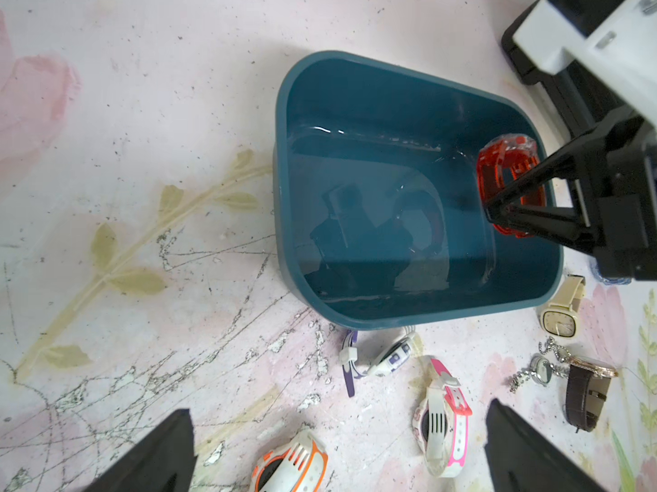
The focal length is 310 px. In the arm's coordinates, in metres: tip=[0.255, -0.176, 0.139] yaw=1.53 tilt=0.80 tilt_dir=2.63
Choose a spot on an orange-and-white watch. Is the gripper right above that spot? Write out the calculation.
Orange-and-white watch: at (288, 473)
Spot straight below the gripper: (261, 373)
Offset right in the image ≈ 0.015 m
Offset up in the image ≈ -0.051 m
Image right, in the arm's axes = (cos(yaw), sin(yaw)) = (cos(1.53), sin(1.53)) = (0.041, 0.999)
Image up, in the arm's axes = (-sin(yaw), cos(yaw)) = (-0.999, 0.041)
Move = offset right × image right + offset up × image up = 0.015 × (0.041, 0.999) + (-0.051) × (-0.999, 0.041) = (0.052, 0.013) m
Goal = tip + move = (0.255, -0.176) + (0.052, 0.013) = (0.307, -0.163) m
Length of the move = √(0.052² + 0.013²) = 0.054 m
Lined up (within 0.02 m)? 0.054 ≥ 0.02, so no
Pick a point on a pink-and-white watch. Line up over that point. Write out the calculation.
Pink-and-white watch: at (443, 421)
Spot straight below the gripper: (261, 373)
Offset right in the image ≈ 0.133 m
Offset up in the image ≈ -0.037 m
Image right, in the arm's axes = (cos(yaw), sin(yaw)) = (cos(1.53), sin(1.53)) = (0.041, 0.999)
Image up, in the arm's axes = (-sin(yaw), cos(yaw)) = (-0.999, 0.041)
Move = offset right × image right + offset up × image up = 0.133 × (0.041, 0.999) + (-0.037) × (-0.999, 0.041) = (0.042, 0.131) m
Goal = tip + move = (0.255, -0.176) + (0.042, 0.131) = (0.297, -0.045) m
Length of the move = √(0.042² + 0.131²) = 0.138 m
Lined up to begin with (within 0.02 m)? 0.138 ≥ 0.02, so no
